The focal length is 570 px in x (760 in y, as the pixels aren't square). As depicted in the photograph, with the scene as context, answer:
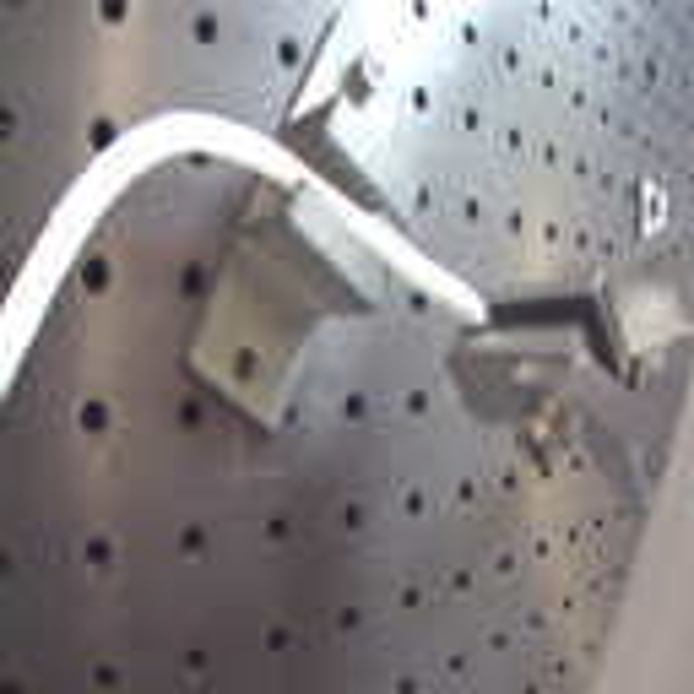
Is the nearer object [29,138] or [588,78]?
[29,138]

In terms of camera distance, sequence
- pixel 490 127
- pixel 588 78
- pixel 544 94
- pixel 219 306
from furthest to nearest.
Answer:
pixel 588 78 > pixel 544 94 > pixel 490 127 > pixel 219 306

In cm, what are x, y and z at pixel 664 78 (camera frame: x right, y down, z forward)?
(19.4, -12.7, 30.3)

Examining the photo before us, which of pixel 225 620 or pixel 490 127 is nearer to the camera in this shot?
pixel 225 620

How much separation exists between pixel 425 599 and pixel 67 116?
0.508 ft

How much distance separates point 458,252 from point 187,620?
123 mm

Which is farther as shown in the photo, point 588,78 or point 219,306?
point 588,78

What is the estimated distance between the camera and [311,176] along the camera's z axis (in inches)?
5.09

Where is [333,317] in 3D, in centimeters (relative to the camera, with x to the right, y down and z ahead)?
(-0.5, -0.7, 16.1)

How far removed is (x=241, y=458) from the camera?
0.145 metres

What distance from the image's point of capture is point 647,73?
0.301m

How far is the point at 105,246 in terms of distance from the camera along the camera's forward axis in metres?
0.123

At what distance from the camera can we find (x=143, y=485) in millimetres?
130

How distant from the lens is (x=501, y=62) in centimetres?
20.5

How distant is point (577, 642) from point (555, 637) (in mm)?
23

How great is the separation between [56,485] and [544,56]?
0.218 m

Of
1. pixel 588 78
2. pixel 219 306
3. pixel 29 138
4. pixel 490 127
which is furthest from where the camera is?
pixel 588 78

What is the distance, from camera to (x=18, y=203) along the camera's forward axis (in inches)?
4.34

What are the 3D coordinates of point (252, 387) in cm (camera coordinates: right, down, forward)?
(-2.5, 0.7, 14.3)

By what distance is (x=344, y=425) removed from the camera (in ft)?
0.540

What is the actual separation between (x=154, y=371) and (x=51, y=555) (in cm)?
4.1

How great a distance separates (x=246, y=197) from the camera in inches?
5.68

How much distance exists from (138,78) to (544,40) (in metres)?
0.174
